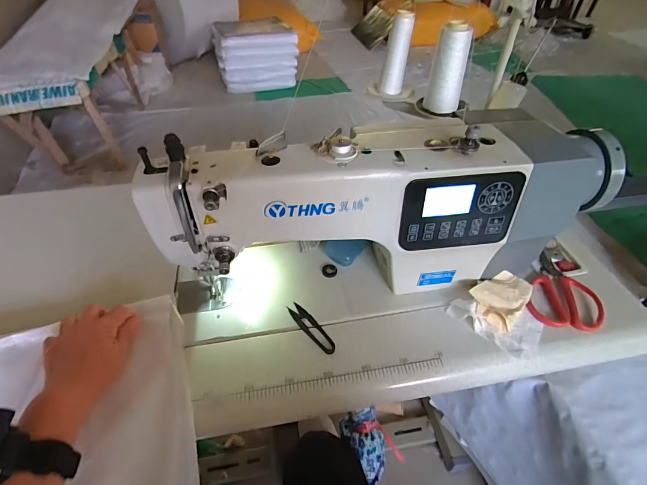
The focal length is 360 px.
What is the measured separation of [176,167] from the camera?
1.190ft

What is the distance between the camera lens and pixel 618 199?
5.242ft

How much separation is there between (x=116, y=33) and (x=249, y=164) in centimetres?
237.4

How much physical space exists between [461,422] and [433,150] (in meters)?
0.728

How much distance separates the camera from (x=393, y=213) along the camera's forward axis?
0.440 meters

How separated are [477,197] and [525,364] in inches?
9.79

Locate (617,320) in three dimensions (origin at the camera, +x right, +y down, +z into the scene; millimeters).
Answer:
(418, 112, 510)

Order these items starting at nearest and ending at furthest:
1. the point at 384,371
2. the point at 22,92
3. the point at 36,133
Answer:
the point at 384,371 < the point at 22,92 < the point at 36,133

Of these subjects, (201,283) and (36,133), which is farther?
(36,133)

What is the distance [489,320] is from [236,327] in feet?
1.192

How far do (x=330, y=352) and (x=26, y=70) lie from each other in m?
2.195

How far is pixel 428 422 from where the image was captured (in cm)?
111.2

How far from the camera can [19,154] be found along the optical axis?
1.966 m

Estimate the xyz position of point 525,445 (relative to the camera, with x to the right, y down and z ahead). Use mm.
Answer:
(409, 411, 728)

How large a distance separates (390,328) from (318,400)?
0.142m

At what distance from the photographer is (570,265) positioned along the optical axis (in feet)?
2.020

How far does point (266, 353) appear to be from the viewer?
49.0 cm

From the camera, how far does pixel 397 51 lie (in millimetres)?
803

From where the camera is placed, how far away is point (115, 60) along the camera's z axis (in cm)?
230.8

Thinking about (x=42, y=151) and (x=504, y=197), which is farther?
(x=42, y=151)

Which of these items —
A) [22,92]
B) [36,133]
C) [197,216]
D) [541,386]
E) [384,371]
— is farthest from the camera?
[36,133]

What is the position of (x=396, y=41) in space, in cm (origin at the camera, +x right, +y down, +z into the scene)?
(16.1, -44.5, 79.2)

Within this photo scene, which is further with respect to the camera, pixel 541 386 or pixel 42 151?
pixel 42 151
